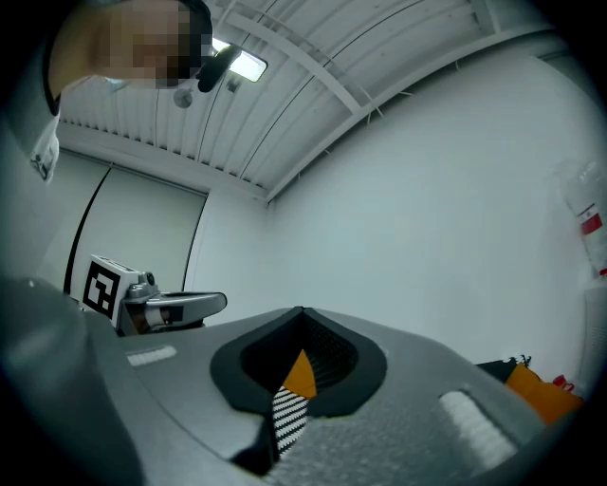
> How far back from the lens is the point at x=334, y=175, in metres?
approximately 1.39 metres
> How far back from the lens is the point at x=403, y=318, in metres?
approximately 0.66 metres
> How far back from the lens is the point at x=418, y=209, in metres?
approximately 0.74 metres
